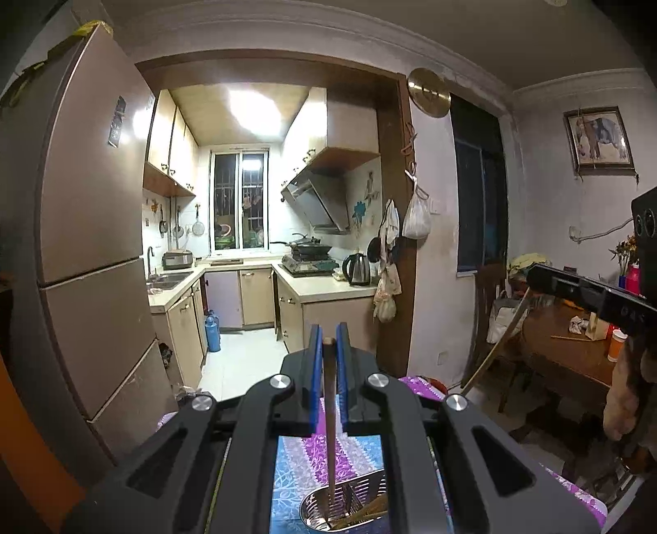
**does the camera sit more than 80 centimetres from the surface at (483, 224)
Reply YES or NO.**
YES

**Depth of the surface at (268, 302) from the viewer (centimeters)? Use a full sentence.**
Looking through the camera, the surface at (268, 302) is about 278 centimetres away.

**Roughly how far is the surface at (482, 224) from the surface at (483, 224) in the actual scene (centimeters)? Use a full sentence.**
Going straight from the surface at (482, 224) to the surface at (483, 224) covers 3 centimetres.

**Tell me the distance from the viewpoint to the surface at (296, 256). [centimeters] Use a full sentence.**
By my estimate, the surface at (296, 256) is 221 centimetres from the camera.

